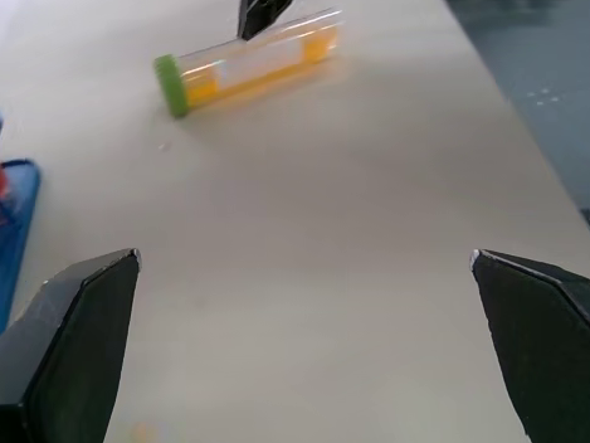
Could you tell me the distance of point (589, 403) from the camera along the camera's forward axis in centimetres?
6.8

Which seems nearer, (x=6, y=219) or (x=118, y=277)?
(x=118, y=277)

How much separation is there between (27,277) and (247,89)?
164 millimetres

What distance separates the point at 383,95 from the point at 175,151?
0.125m

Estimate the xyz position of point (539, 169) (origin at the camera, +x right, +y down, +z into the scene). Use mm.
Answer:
(117, -25, 247)

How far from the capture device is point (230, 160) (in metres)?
0.275

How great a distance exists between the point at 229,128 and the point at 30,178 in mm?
116

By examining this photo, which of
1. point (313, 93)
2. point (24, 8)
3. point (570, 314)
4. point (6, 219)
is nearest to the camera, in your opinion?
point (570, 314)

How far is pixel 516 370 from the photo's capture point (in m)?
0.087

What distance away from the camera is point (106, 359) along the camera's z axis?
7.9 centimetres

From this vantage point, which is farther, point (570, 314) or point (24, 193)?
point (24, 193)

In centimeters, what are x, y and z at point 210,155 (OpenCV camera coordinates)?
(-4.8, -3.7, 28.0)

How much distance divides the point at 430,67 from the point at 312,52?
0.072 meters

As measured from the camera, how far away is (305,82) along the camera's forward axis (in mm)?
312

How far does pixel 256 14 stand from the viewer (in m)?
0.217

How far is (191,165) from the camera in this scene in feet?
0.907

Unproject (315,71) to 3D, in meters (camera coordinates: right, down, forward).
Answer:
(0.012, -0.095, 0.318)

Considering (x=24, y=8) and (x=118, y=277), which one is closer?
(x=118, y=277)

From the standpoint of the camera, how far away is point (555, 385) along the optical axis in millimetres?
76

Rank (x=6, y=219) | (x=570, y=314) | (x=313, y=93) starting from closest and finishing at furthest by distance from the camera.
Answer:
(x=570, y=314)
(x=6, y=219)
(x=313, y=93)

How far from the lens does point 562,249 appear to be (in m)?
0.215

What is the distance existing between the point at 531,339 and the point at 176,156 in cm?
23.3
